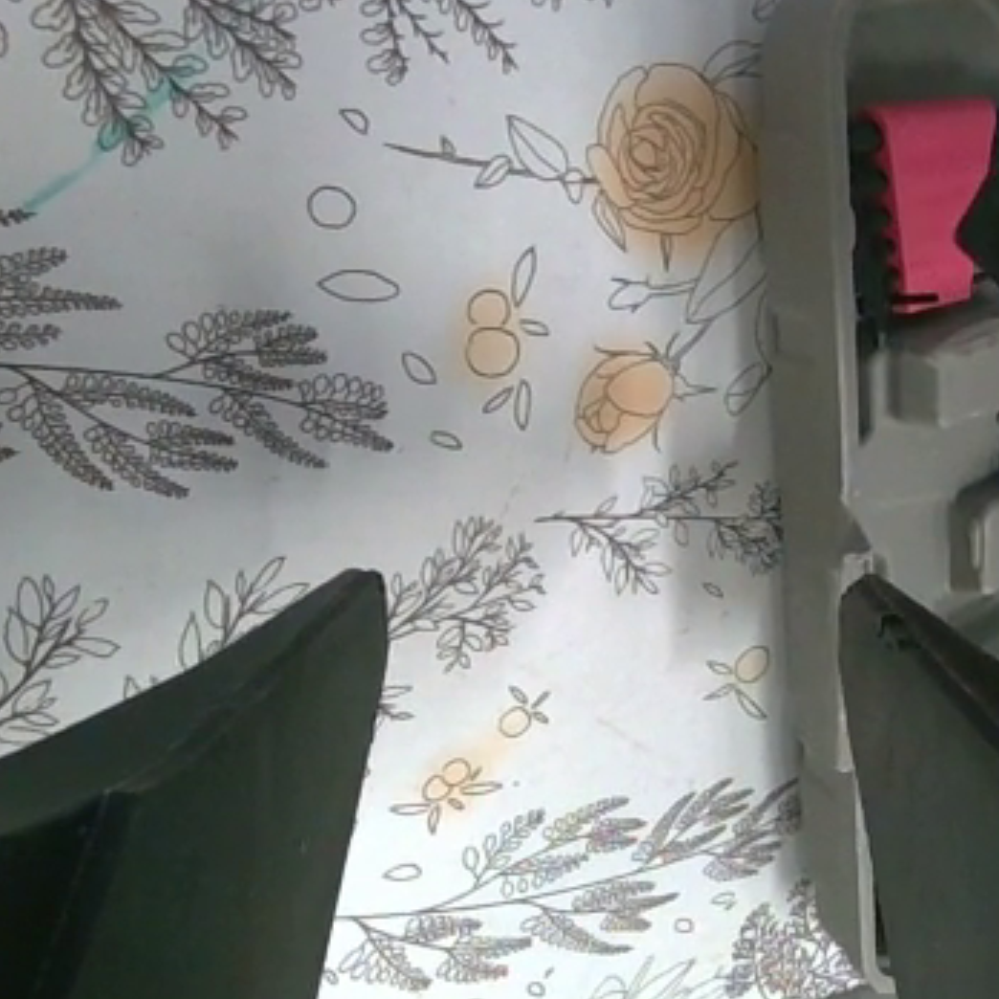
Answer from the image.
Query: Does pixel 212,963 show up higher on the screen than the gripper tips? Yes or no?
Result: No
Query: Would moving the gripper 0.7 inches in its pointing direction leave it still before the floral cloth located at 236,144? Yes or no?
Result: Yes
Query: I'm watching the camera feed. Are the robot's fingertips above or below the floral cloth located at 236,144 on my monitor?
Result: Below
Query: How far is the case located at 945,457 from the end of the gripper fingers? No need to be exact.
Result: 4 inches
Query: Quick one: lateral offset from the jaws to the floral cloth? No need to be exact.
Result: Left 2 inches
